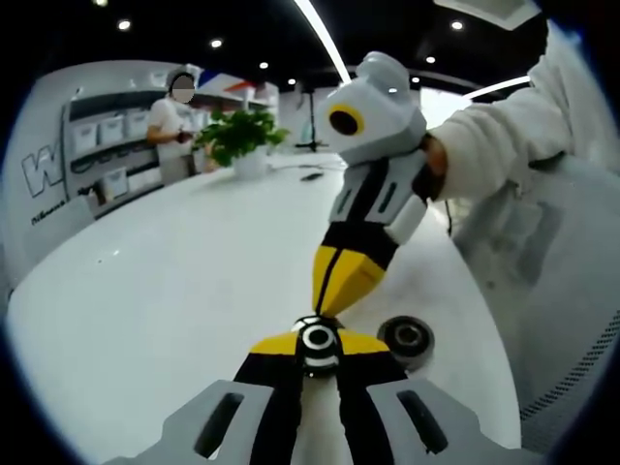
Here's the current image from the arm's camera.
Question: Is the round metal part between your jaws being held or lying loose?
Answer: It is held at the tips of your jaws.

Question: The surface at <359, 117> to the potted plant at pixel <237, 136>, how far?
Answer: The surface at <359, 117> and the potted plant at pixel <237, 136> sit about 67.3 cm from each other.

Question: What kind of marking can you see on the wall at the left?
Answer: There is dark lettering on the pale wall, including a large outlined letter that looks like a W.

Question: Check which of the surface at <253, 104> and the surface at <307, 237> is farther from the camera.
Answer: Of the surface at <253, 104> and the surface at <307, 237>, the camera is farther from the surface at <253, 104>.

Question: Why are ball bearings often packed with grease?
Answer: Grease reduces friction and wear between the moving parts and helps keep out dirt and moisture.

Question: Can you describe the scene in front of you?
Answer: You are looking over a white table in a bright room with a dark ceiling, with a ring-shaped part at your jaw tips and another round part on the table nearby. A second grey, black and yellow gripper reaches in, held by someone in a white sleeve. Farther back there are a leafy green plant, shelves of light-coloured bins and a standing person.

